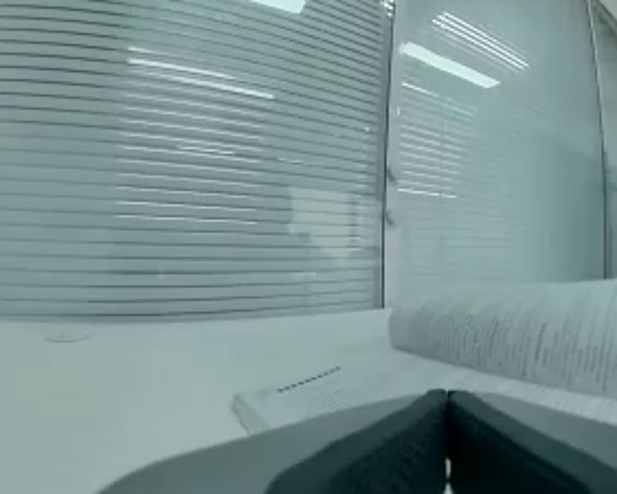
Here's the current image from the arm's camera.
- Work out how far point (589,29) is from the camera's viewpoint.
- 0.95 m
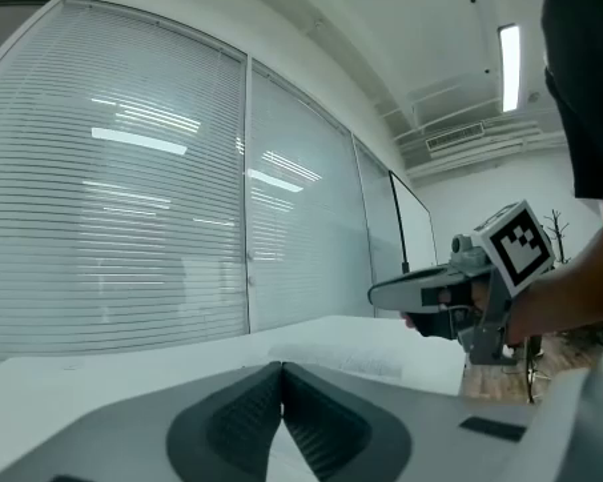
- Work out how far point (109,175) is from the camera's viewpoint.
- 0.43 m
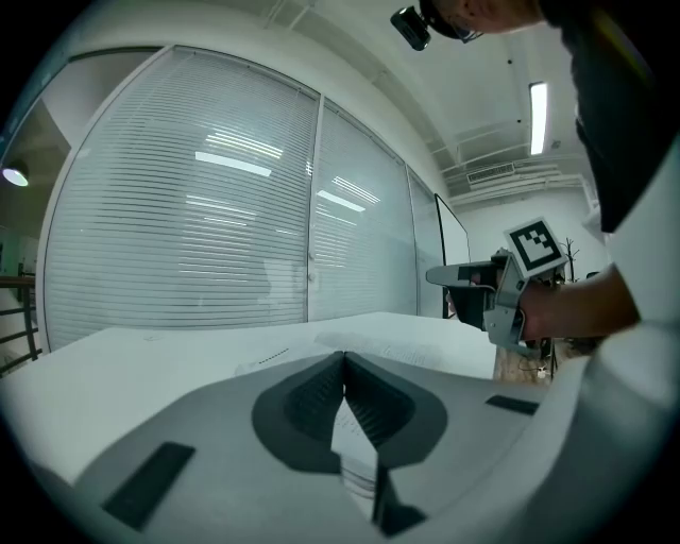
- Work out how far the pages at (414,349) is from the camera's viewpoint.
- 0.35 m
